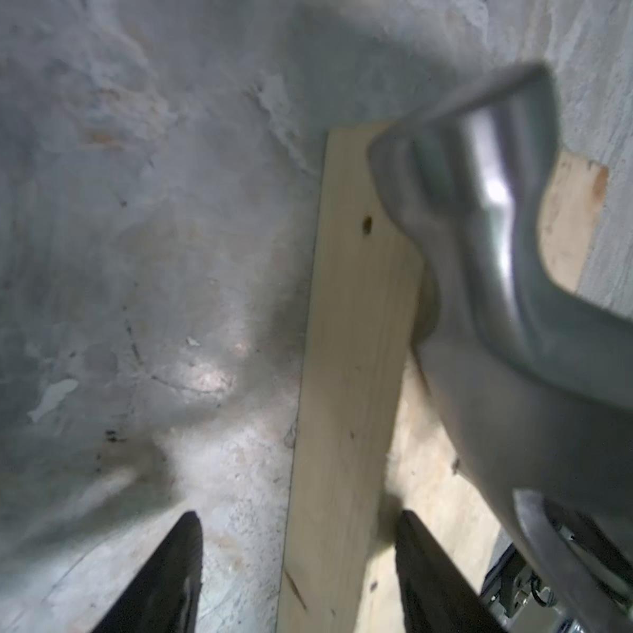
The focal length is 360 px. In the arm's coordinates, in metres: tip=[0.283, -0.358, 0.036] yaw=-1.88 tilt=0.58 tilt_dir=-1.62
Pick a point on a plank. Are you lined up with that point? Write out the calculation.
Plank: at (373, 449)
Spot straight below the gripper: (258, 470)
Error right in the image ≈ 0.016 m
Error up in the image ≈ 0.023 m
Image right, in the arm's axes = (cos(yaw), sin(yaw)) = (cos(-1.88), sin(-1.88)) = (-0.304, -0.953)
Image up, in the arm's axes = (-sin(yaw), cos(yaw)) = (0.953, -0.304)
Move = error right × image right + error up × image up = 0.016 × (-0.304, -0.953) + 0.023 × (0.953, -0.304) = (0.017, -0.022) m
Goal = tip + move = (0.283, -0.358) + (0.017, -0.022) = (0.300, -0.380) m
Length of the move = √(0.017² + (-0.022)²) = 0.028 m
Lined up (within 0.02 m)? 0.028 ≥ 0.02, so no
